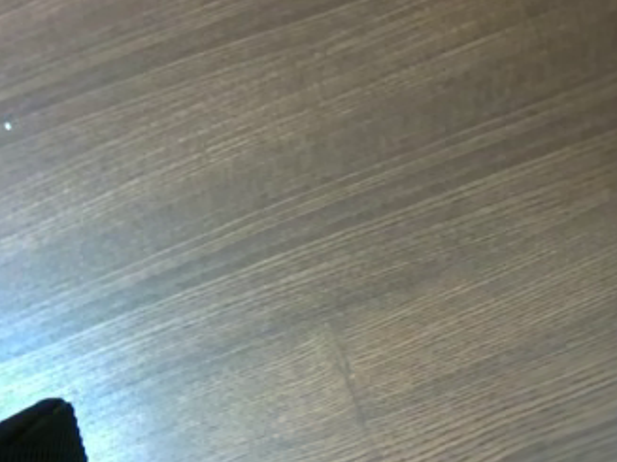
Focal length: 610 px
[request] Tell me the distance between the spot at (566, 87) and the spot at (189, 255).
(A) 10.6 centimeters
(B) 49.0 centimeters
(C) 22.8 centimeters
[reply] (C)
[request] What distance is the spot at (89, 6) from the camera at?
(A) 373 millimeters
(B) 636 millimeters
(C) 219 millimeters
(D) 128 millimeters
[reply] (A)
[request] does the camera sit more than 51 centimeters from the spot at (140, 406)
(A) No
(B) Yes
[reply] (A)
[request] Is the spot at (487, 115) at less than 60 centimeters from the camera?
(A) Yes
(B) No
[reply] (A)
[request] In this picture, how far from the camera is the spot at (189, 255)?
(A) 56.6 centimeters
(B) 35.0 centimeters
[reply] (B)
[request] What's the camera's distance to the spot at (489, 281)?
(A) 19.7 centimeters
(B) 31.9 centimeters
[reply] (B)
